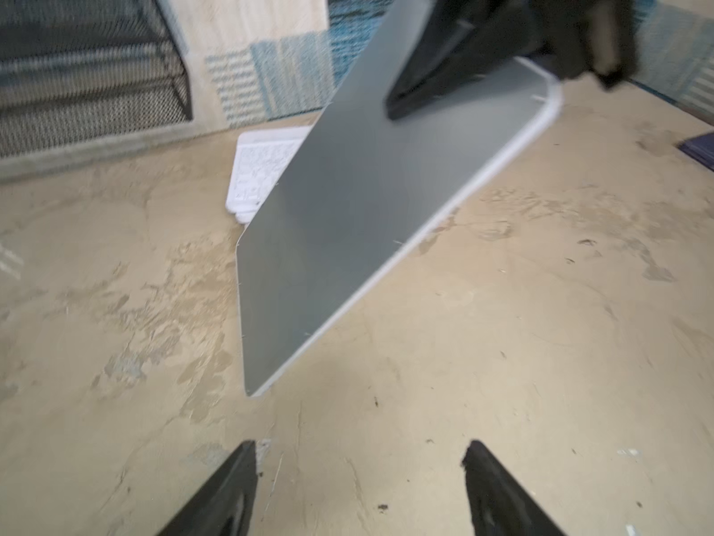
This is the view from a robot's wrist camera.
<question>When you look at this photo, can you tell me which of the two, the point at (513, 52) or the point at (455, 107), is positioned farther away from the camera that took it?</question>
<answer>the point at (455, 107)</answer>
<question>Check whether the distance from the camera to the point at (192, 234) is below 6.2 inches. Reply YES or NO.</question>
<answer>NO</answer>
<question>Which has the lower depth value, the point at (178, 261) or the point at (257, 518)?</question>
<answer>the point at (257, 518)</answer>
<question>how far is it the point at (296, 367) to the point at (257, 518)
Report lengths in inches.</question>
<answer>roughly 3.8 inches</answer>
